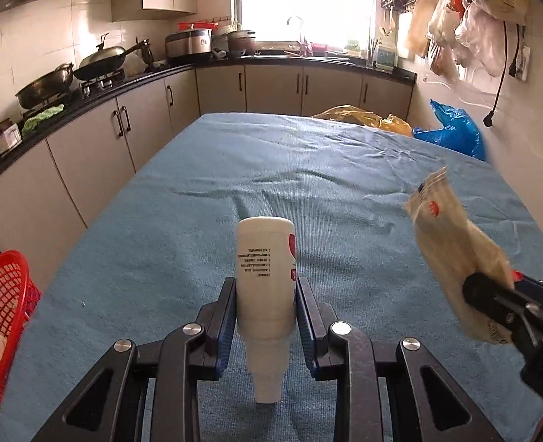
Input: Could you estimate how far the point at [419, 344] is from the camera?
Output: ~6.2 centimeters
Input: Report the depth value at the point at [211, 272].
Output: ~16.7 centimeters
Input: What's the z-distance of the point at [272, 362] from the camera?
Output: ~10.0 centimeters
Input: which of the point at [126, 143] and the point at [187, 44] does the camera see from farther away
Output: the point at [187, 44]
